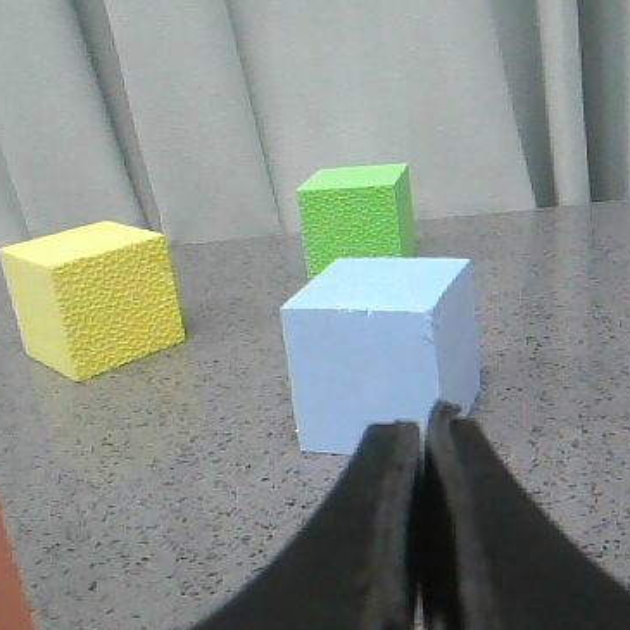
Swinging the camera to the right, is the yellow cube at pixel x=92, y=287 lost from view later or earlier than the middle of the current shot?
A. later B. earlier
B. earlier
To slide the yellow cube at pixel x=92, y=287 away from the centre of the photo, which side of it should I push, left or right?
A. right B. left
A. right
